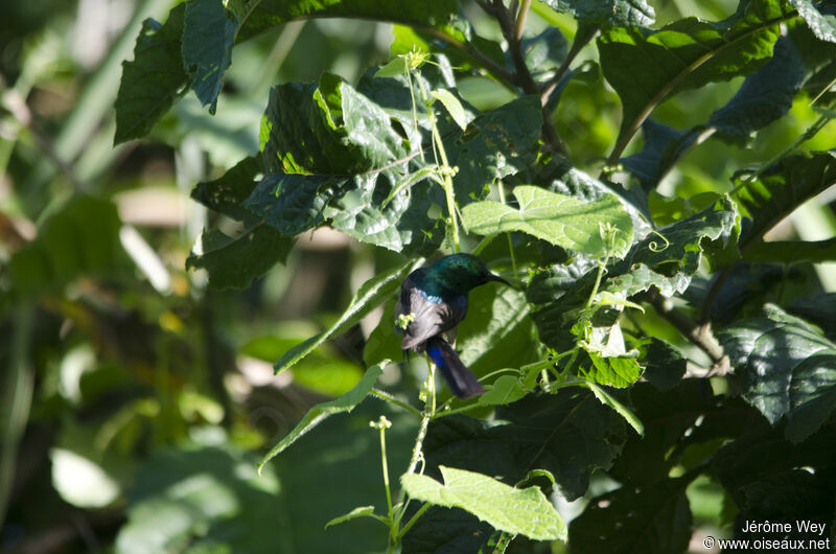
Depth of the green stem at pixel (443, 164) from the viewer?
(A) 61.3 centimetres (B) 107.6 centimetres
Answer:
(A) 61.3 centimetres
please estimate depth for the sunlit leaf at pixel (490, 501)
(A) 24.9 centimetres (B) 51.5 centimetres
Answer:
(B) 51.5 centimetres
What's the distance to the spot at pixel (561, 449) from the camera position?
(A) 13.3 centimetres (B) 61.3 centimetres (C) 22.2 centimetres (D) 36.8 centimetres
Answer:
(B) 61.3 centimetres
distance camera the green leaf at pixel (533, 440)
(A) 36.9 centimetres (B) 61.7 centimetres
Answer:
(B) 61.7 centimetres
